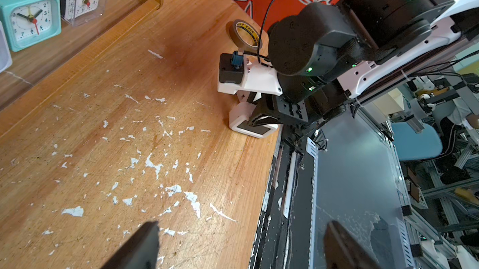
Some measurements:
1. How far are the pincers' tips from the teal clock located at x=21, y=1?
I estimate 11.9 in.
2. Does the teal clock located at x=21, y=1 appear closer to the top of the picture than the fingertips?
Yes.
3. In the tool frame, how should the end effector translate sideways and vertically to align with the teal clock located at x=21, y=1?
Go 8.8 in left and 2.8 in up.
